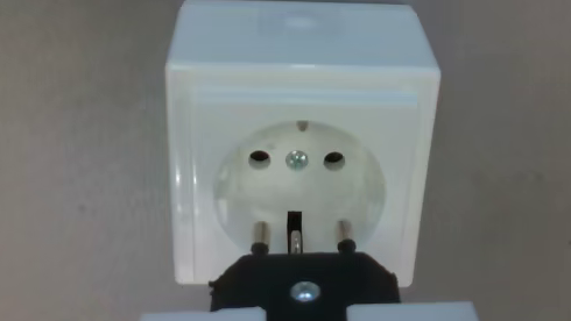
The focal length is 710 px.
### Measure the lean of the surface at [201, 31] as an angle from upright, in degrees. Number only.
2

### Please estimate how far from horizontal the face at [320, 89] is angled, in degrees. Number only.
27

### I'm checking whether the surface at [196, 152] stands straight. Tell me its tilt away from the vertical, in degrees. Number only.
87

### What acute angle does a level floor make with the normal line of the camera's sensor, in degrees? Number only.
62

